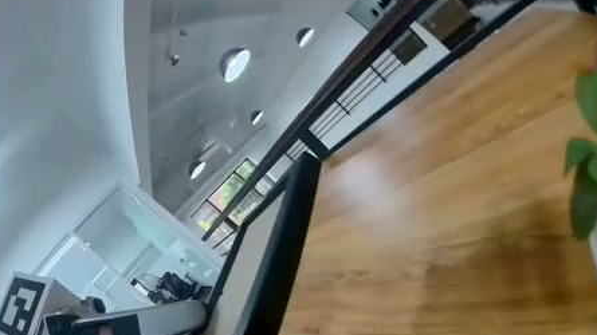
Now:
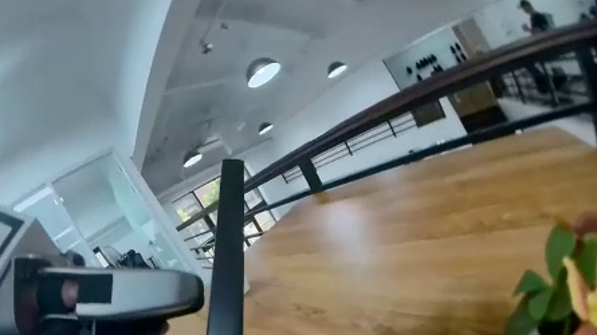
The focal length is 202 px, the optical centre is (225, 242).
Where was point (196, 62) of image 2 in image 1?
[169, 76]
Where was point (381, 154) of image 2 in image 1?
[377, 102]
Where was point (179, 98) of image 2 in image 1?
[165, 116]
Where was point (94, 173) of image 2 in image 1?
[110, 211]
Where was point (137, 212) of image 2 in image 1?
[161, 235]
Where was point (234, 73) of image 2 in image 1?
[208, 74]
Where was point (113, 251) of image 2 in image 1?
[150, 277]
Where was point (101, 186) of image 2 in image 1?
[120, 221]
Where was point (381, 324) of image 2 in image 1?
[433, 265]
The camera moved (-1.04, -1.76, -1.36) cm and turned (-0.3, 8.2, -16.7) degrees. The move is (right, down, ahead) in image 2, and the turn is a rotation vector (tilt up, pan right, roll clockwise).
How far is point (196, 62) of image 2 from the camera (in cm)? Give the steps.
Match in image 1: (169, 76)
Lens distortion: too large to triangulate
Depth by eye ≈ 274.5 cm
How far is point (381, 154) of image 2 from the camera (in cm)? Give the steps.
Match in image 1: (377, 102)
Lens distortion: too large to triangulate
Depth by eye ≈ 399.6 cm
